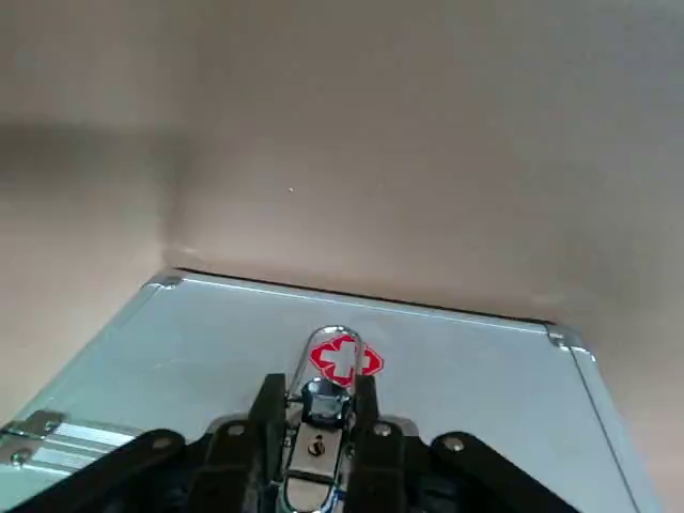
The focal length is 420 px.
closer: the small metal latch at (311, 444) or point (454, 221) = the small metal latch at (311, 444)
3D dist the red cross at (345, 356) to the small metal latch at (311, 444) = 5.3 centimetres
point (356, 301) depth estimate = 22.8 centimetres
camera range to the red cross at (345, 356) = 19.1 centimetres
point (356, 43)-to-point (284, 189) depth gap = 4.1 centimetres
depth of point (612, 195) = 18.7 centimetres
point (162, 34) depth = 18.5 centimetres
